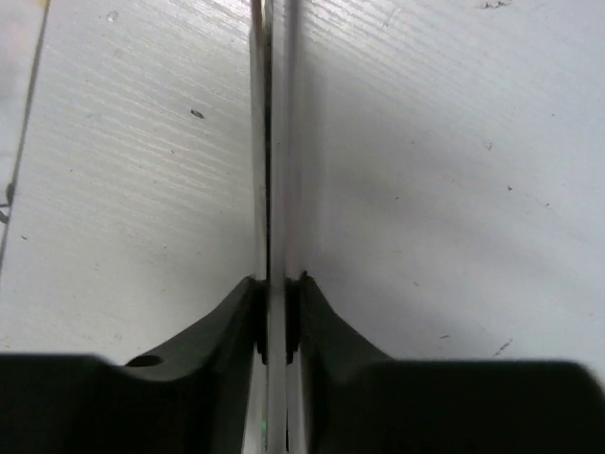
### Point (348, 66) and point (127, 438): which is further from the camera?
point (348, 66)

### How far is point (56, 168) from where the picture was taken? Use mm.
132

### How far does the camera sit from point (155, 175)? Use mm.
133

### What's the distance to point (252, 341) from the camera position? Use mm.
125

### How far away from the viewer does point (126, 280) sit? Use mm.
147

